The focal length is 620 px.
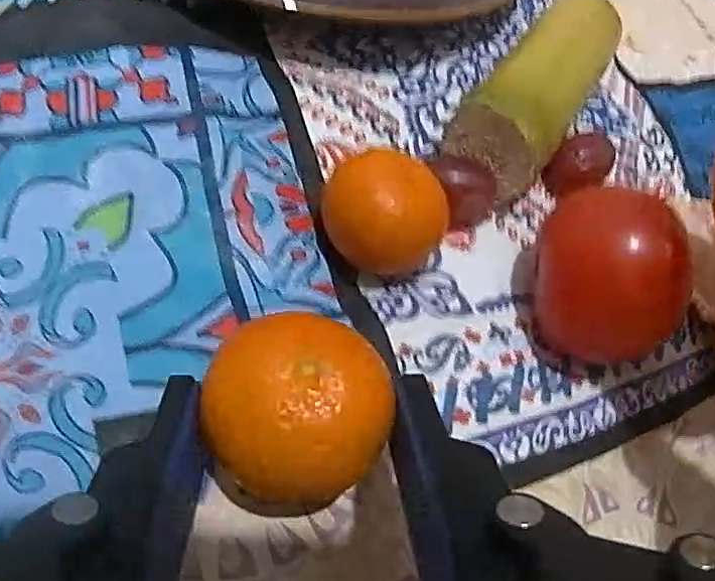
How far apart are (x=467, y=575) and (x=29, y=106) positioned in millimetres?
164

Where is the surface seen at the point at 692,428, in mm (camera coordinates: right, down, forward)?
(106, 45, 173)

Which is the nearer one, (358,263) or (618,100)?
(358,263)

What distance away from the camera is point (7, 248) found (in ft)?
0.46

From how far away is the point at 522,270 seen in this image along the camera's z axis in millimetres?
183

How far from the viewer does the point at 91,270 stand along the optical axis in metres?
0.15

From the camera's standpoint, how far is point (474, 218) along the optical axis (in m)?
0.18

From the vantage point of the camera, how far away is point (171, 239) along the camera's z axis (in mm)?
156

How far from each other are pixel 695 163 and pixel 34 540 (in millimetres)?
278

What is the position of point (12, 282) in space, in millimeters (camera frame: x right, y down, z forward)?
(-86, -1, 139)

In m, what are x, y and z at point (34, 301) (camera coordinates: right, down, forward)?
(-0.079, 0.004, 0.139)

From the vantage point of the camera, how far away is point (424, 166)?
0.16 m

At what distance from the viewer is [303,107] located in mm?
188

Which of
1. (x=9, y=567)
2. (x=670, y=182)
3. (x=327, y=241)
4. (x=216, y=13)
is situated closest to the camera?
(x=9, y=567)

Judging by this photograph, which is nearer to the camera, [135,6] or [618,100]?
[135,6]

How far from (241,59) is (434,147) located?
70 mm

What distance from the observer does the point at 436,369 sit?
0.16 m

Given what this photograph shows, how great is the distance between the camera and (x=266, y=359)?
108 millimetres

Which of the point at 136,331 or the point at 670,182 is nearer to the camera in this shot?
the point at 136,331

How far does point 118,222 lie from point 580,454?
0.14 meters

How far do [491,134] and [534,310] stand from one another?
0.05 metres

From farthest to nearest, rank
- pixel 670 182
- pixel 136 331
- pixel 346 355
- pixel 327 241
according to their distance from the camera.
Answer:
pixel 670 182, pixel 327 241, pixel 136 331, pixel 346 355

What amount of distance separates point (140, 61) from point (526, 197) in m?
0.13
